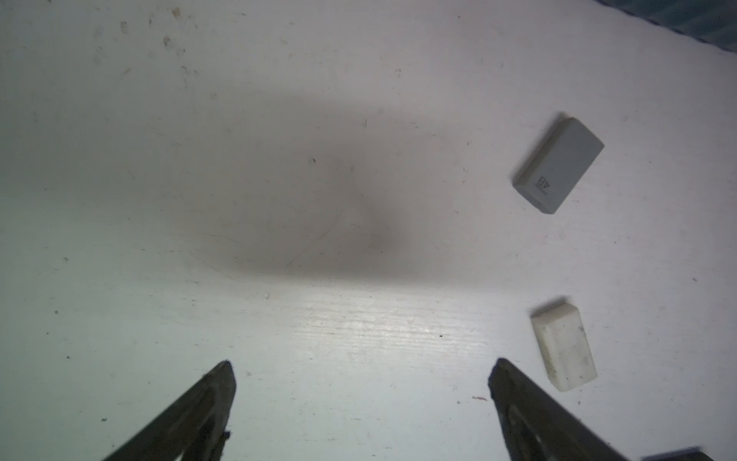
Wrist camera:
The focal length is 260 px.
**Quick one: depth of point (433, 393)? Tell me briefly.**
Close to 0.162 meters.

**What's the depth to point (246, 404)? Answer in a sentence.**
It's 0.157 meters away.

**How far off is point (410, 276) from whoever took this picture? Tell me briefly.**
Roughly 0.153 meters.

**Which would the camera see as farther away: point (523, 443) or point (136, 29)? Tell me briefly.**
Point (136, 29), I'd say.

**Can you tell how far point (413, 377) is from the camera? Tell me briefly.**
0.160 meters.

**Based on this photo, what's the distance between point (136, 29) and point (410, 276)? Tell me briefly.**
Straight line: 0.190 meters.

